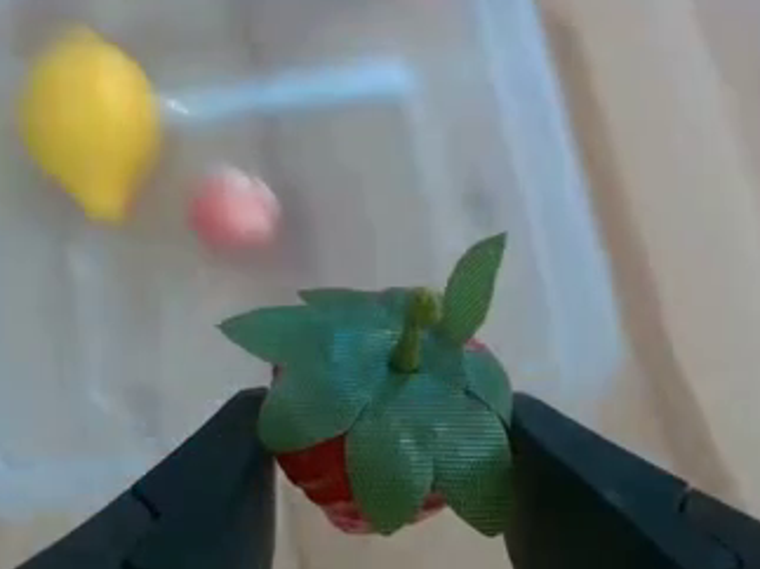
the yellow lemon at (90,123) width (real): 5 centimeters
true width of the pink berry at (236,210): 3 centimeters
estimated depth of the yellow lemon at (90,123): 23 centimeters
